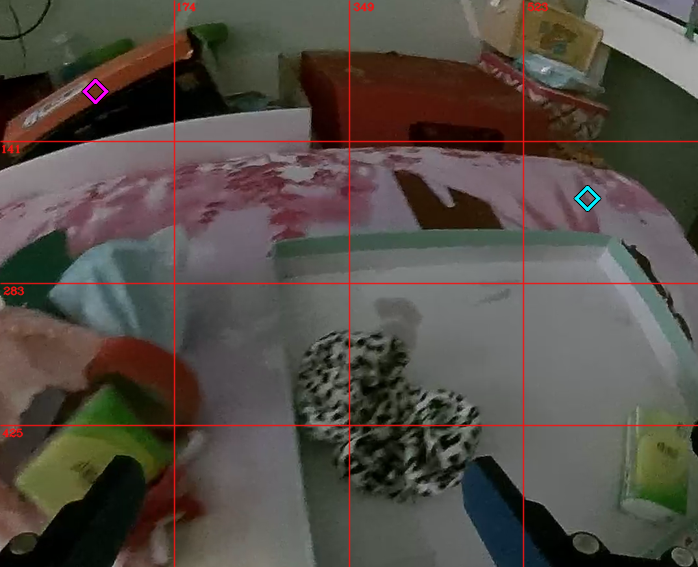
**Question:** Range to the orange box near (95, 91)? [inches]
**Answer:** approx. 12.1 inches

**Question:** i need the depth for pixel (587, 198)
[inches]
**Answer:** approx. 15.6 inches

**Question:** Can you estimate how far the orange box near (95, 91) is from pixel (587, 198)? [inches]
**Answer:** approx. 21.1 inches

